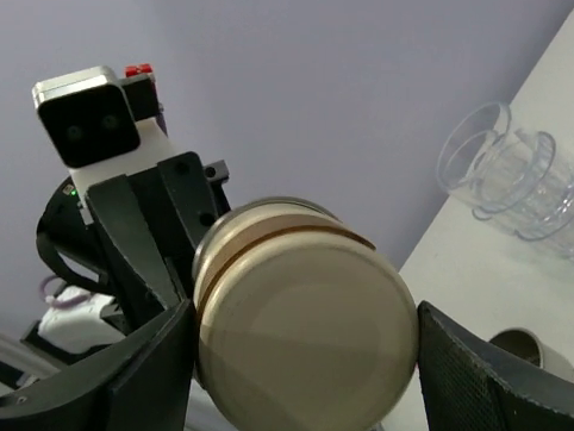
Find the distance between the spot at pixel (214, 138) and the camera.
about 78.9 cm
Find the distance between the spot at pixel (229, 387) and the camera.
about 12.3 cm
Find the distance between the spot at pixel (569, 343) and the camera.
about 41.1 cm
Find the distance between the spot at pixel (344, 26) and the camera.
about 77.5 cm
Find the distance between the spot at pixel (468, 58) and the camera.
about 80.0 cm
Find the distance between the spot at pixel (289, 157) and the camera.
about 80.4 cm
